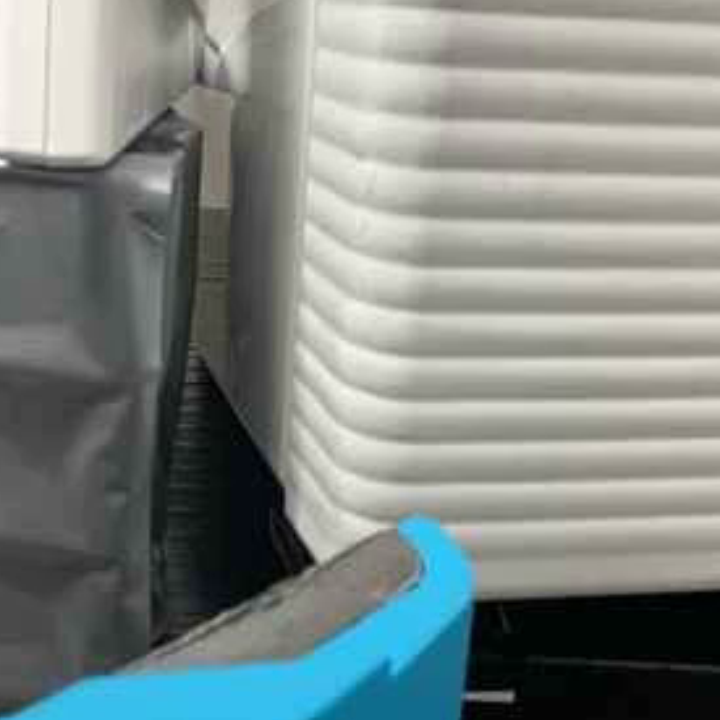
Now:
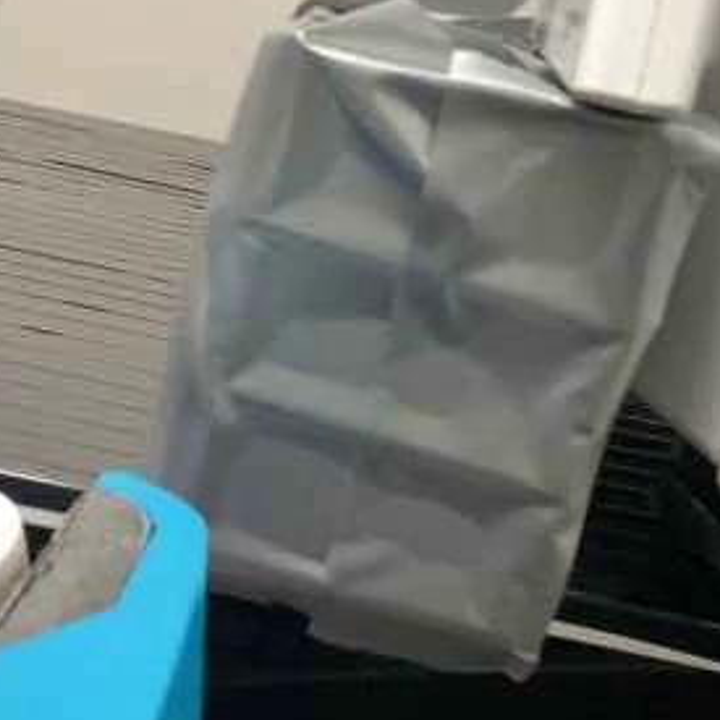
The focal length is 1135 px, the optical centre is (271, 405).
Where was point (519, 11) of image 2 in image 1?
hidden
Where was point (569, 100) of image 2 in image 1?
[2, 160]
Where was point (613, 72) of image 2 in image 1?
[20, 131]
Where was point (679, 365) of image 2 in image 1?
[260, 396]
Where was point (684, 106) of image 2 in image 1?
[101, 154]
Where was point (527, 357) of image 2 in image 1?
[41, 423]
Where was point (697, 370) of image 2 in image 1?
[268, 401]
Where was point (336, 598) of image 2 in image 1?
out of view
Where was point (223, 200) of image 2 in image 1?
out of view
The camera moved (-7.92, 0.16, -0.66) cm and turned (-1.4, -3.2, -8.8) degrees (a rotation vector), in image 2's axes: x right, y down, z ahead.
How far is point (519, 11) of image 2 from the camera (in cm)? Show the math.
Match in image 1: hidden, so can't triangulate
Estimated depth ≈ 25.8 cm
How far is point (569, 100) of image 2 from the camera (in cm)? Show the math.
Match in image 1: (2, 160)
Lens distortion: small
Without the rotation = (2, 160) rotated by (1.4, 3.2, 8.8) degrees = (109, 100)
Parallax in x = 109 - 569 = -460 px
Pixels from centre = 109 - 271 = -162 px
Depth = (focal length * move right - pixels from centre * move ahead) / parallax = (1135 * (-7.92) - (-162) * (-0.66)) / (-460) = (-8989.2 - 106.92) / (-460) = -9096.12 / (-460) = 19.8 cm
